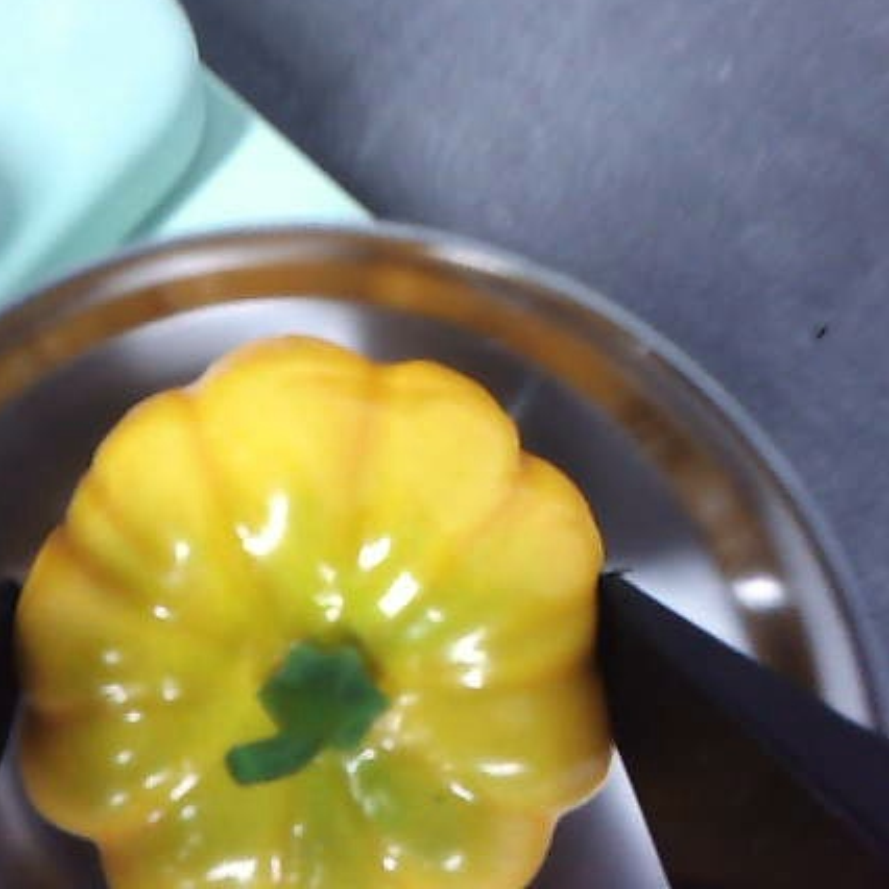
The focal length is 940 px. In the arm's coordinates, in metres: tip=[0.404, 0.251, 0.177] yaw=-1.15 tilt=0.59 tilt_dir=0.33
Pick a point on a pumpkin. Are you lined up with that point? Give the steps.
Pumpkin: at (324, 693)
Spot straight below the gripper: (314, 611)
Error right in the image ≈ -0.001 m
Error up in the image ≈ -0.009 m
Image right, in the arm's axes = (cos(yaw), sin(yaw)) = (cos(-1.15), sin(-1.15)) = (0.408, -0.913)
Image up, in the arm's axes = (-sin(yaw), cos(yaw)) = (0.913, 0.408)
Move = error right · image right + error up · image up = -0.001 · (0.408, -0.913) + (-0.009) · (0.913, 0.408) = (-0.009, -0.003) m
New position = tip + move = (0.404, 0.251) + (-0.009, -0.003) = (0.395, 0.248) m
Length of the move = √((-0.009)² + (-0.003)²) = 0.009 m
Lined up (within 0.02 m)? 0.009 < 0.02, so yes
